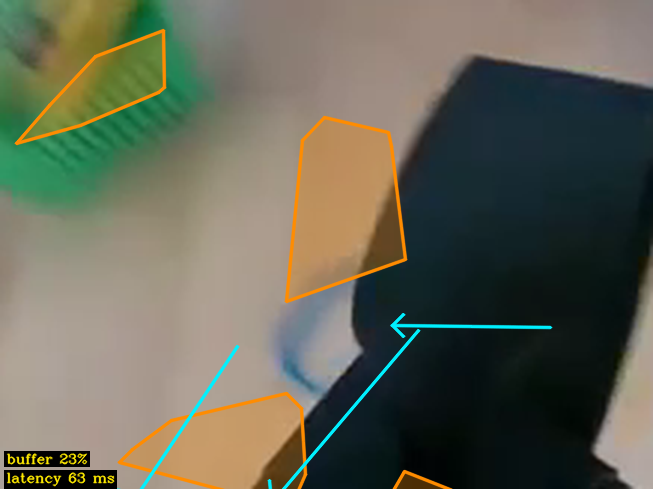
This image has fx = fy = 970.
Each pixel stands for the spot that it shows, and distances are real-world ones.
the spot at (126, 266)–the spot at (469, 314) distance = 0.327 metres
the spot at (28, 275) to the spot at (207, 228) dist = 0.091 metres
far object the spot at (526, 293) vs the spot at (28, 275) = the spot at (28, 275)
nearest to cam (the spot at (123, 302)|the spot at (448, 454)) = the spot at (448, 454)
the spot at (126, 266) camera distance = 0.407 metres
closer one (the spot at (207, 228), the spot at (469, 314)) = the spot at (469, 314)
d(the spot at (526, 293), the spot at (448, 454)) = 0.018 metres
